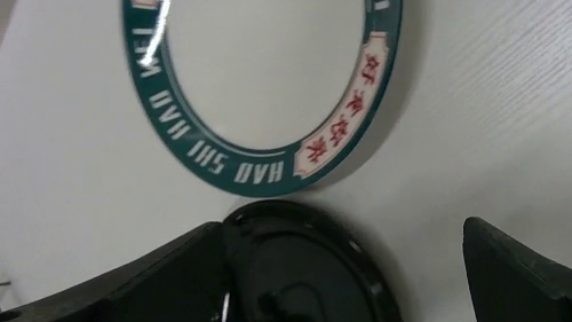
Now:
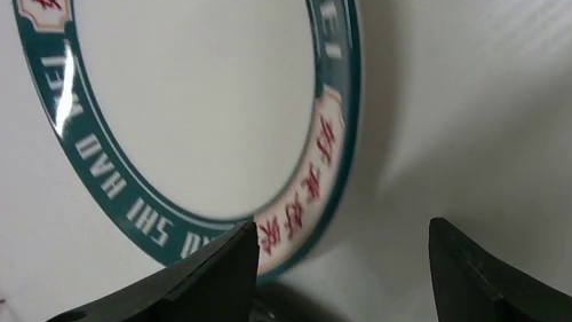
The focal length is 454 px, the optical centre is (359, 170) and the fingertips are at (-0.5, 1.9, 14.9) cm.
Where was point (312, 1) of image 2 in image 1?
out of view
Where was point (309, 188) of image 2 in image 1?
[353, 107]
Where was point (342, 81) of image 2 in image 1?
[388, 24]
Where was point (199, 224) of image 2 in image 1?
[251, 155]
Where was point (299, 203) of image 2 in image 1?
[343, 120]
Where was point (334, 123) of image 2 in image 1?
[379, 54]
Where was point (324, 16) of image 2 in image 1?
out of view
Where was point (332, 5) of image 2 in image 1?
out of view
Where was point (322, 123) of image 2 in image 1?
[367, 59]
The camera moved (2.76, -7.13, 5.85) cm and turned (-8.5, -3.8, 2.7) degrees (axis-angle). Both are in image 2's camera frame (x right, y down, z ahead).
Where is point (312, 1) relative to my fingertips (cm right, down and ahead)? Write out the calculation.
Same point in image 1: out of view, so can't triangulate
Estimated depth: about 13.9 cm
Right of the camera = (x - centre x) * depth / focal length = (312 - 359) * 13.9 / 454 = -1.4 cm
Down from the camera = (y - centre y) * depth / focal length = (1 - 170) * 13.9 / 454 = -5.2 cm
From the fingertips = (right, down, depth) - fingertips = (-1.4, -5.2, 13.9) - (-0.5, 1.9, 14.9) = (-0.9, -7.1, -1.0) cm
Is that point where the fingertips would close? no
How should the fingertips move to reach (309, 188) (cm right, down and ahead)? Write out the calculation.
Same point in image 1: (353, 107)
Lens distortion: small
Corrected for the turn = (353, 107) rotated by (8.5, 3.8, -2.7) degrees = (379, 36)
Shift in y = 36 - 188 = -152 px
Pixels from centre = 36 - 170 = -134 px
Depth = (focal length * move down - pixels from centre * move ahead) / shift = (454 * (-7.13) - (-134) * 5.85) / (-152) = (-3237.02 - (-783.9)) / (-152) = -2453.12 / (-152) = 16.1 cm
Right of the camera = (x - centre x) * depth / focal length = (309 - 359) * 16.1 / 454 = -1.8 cm
Down from the camera = (y - centre y) * depth / focal length = (188 - 170) * 16.1 / 454 = 0.6 cm
From the fingertips = (right, down, depth) - fingertips = (-1.8, 0.6, 16.1) - (-0.5, 1.9, 14.9) = (-1.3, -1.3, 1.2) cm
Is that point where the fingertips would close? no
